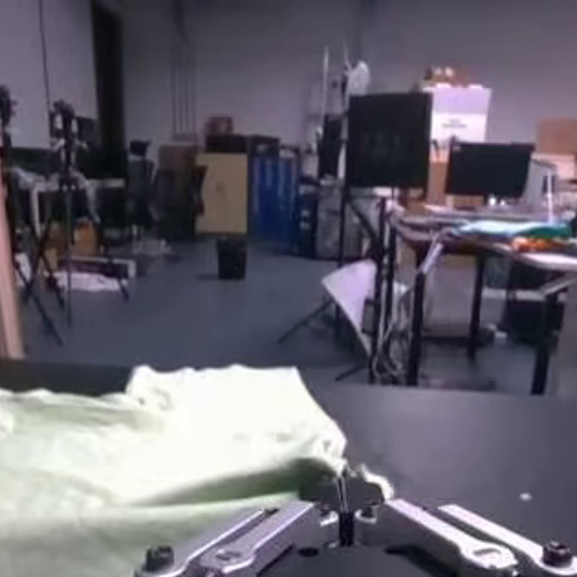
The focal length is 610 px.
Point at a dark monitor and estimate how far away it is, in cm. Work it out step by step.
Pixel: (486, 167)
Edge pixels: (448, 169), (528, 172)
Size in the image = √((528 − 448)² + (172 − 169)²) = 80 px
True size ≈ 48.8 cm
Depth = focal length × true size / size in the image = 610 × 48.8 / 80 = 372.1 cm
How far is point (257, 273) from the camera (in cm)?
542.3
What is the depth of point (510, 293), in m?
3.789
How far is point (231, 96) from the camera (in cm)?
757.7
